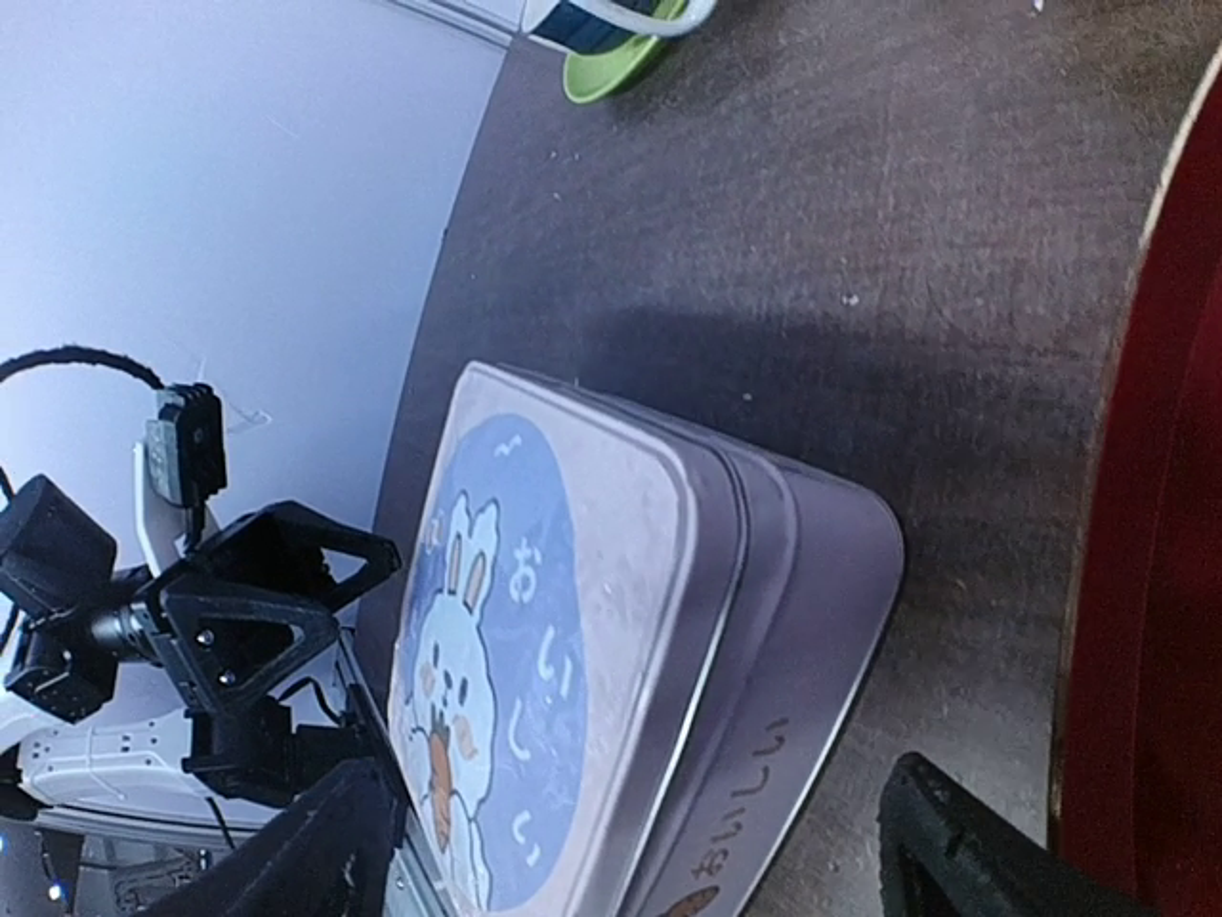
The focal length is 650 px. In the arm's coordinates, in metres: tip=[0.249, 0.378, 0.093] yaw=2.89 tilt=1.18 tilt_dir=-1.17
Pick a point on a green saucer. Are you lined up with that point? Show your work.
Green saucer: at (596, 77)
Where the gripper would land, going straight down: (912, 755)
Gap right in the image ~ -0.101 m
Gap up in the image ~ 0.352 m
Image right, in the arm's axes = (cos(yaw), sin(yaw)) = (cos(2.89), sin(2.89)) = (-0.969, 0.249)
Image up, in the arm's axes = (-sin(yaw), cos(yaw)) = (-0.249, -0.969)
Move = gap right * image right + gap up * image up = -0.101 * (-0.969, 0.249) + 0.352 * (-0.249, -0.969) = (0.010, -0.366) m
New position = tip + move = (0.249, 0.378) + (0.010, -0.366) = (0.259, 0.012) m
Distance to move = sqrt(0.010**2 + (-0.366)**2) = 0.366 m
Lined up (within 0.02 m)? 0.366 >= 0.02, so no
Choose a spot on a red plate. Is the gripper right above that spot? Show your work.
Red plate: at (1138, 782)
Where the gripper would land, going straight down: (912, 755)
Gap right in the image ~ 0.057 m
Gap up in the image ~ -0.011 m
Image right, in the arm's axes = (cos(yaw), sin(yaw)) = (cos(2.89), sin(2.89)) = (-0.969, 0.249)
Image up, in the arm's axes = (-sin(yaw), cos(yaw)) = (-0.249, -0.969)
Move = gap right * image right + gap up * image up = 0.057 * (-0.969, 0.249) + (-0.011) * (-0.249, -0.969) = (-0.052, 0.025) m
New position = tip + move = (0.249, 0.378) + (-0.052, 0.025) = (0.197, 0.403) m
Distance to move = sqrt((-0.052)**2 + 0.025**2) = 0.058 m
Lined up (within 0.02 m)? 0.058 >= 0.02, so no
